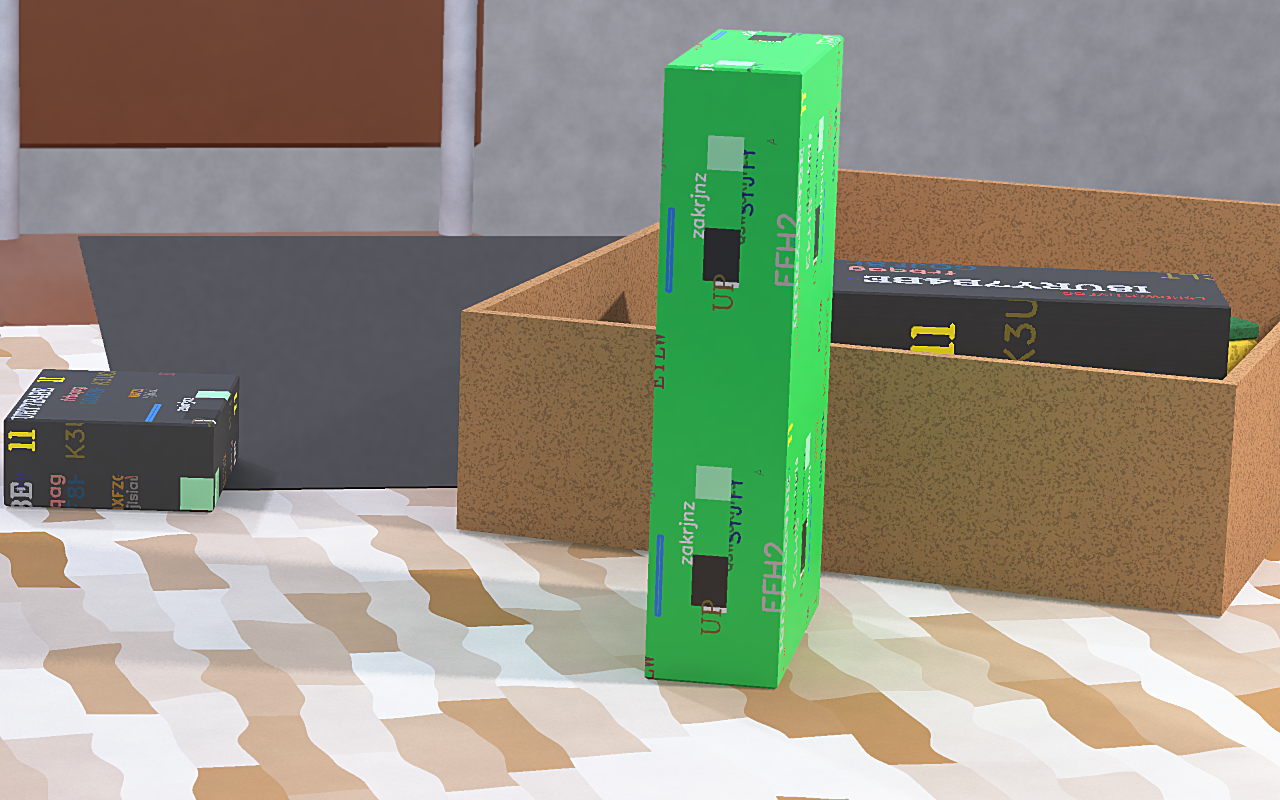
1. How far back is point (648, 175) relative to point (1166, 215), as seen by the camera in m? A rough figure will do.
3.6
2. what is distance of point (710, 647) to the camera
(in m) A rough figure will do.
1.1
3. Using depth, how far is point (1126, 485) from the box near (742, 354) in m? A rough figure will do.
0.2
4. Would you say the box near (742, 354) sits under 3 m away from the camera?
Yes.
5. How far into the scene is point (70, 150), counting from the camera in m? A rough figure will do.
5.0
